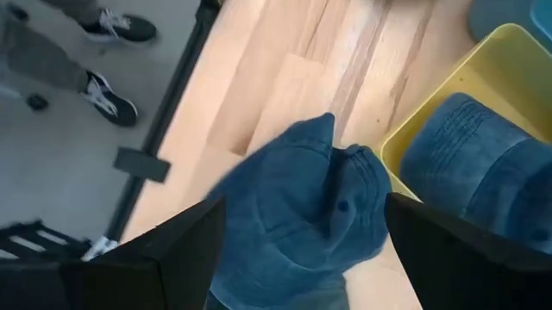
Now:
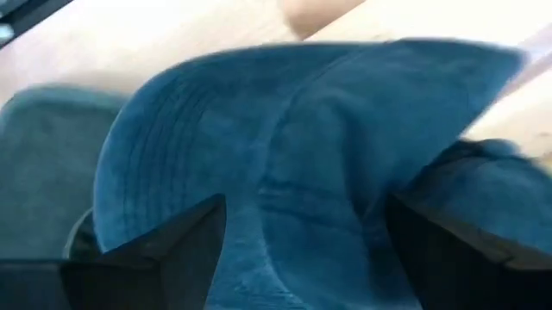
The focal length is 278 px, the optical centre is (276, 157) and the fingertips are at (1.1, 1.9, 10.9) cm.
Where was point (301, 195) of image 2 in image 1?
[281, 227]
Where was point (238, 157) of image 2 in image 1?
[252, 229]
